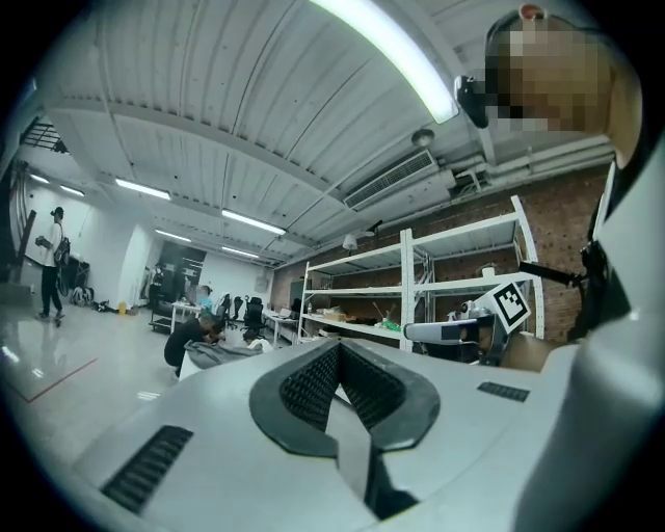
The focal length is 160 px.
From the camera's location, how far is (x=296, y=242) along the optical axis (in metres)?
3.961

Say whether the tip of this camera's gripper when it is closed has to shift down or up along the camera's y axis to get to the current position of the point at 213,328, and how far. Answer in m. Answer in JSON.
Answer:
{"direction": "down", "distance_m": 0.992}

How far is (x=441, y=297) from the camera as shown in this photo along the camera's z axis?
1.603 meters

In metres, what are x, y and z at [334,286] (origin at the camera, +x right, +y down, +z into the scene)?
(-0.046, 0.471, 3.238)

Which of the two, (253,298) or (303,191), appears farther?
(253,298)

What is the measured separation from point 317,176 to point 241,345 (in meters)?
3.918

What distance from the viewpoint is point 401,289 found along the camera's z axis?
1.369 meters

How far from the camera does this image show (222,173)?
6.284ft

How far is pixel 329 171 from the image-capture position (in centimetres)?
193.8

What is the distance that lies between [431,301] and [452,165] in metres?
1.532

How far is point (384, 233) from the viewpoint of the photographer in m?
2.540

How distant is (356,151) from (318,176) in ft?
2.173

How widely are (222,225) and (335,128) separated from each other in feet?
13.009

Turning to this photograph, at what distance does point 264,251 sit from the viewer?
5.348 meters

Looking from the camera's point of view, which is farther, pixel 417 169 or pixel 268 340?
pixel 268 340

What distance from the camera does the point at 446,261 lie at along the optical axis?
1.652 m

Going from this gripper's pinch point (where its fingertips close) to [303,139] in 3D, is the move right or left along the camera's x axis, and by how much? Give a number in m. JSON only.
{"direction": "left", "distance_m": 0.370}

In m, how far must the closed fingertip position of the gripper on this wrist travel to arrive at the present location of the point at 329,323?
2.066

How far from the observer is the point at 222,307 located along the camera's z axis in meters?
3.231

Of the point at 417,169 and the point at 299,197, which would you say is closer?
the point at 417,169

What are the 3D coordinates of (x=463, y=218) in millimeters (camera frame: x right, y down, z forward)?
(1540, -544, 1551)

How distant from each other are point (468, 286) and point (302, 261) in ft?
14.452

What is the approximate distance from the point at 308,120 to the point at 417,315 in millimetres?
2512

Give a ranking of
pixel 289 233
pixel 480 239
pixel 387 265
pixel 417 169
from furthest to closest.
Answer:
pixel 289 233 → pixel 387 265 → pixel 417 169 → pixel 480 239

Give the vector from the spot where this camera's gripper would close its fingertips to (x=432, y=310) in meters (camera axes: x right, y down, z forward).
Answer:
(1.094, 0.479, 1.483)

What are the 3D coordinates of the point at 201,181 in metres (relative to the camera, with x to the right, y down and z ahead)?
(-2.341, -1.431, 2.031)

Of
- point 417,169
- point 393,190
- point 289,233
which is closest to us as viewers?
point 417,169
